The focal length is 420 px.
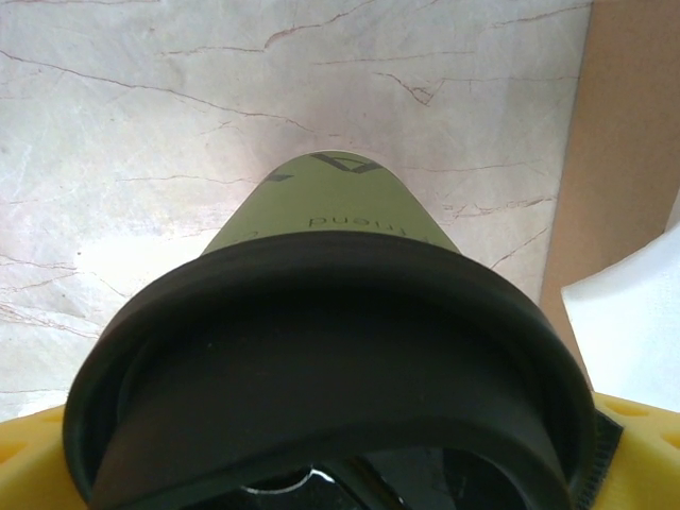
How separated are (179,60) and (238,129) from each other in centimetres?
2.9

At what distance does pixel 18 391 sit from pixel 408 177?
221mm

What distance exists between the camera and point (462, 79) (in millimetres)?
142

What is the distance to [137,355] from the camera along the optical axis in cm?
6.5

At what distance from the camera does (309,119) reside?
5.83 inches

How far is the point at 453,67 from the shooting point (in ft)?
0.459

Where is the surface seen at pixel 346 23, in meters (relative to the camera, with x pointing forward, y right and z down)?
(0.134, 0.004, -0.075)

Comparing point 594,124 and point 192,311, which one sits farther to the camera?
point 594,124

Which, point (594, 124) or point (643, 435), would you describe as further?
point (594, 124)

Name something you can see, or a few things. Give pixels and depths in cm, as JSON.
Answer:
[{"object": "black lid", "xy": [318, 351], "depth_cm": 5.5}, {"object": "brown board", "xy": [627, 158], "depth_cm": 11.9}]

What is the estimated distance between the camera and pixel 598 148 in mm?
133

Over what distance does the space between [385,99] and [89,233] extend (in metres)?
0.128

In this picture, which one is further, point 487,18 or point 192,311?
point 487,18

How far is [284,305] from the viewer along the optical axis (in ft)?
0.200

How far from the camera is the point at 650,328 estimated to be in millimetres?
125

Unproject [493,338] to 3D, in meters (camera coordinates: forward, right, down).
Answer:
(0.065, 0.025, 0.013)

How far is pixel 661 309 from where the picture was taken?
0.397ft

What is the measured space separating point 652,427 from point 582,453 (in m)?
0.012
